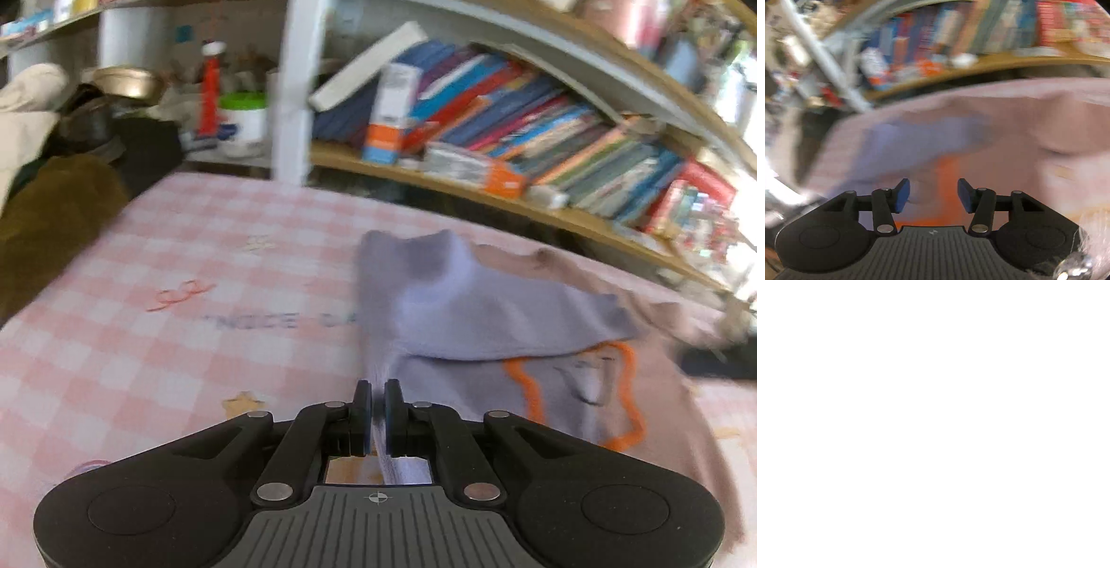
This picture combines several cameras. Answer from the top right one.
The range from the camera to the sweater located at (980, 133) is 27 cm.
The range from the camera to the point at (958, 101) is 36 cm.
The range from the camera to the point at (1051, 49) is 26 cm.
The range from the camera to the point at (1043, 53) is 27 cm.
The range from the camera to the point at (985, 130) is 27 cm.
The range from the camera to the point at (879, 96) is 51 cm.
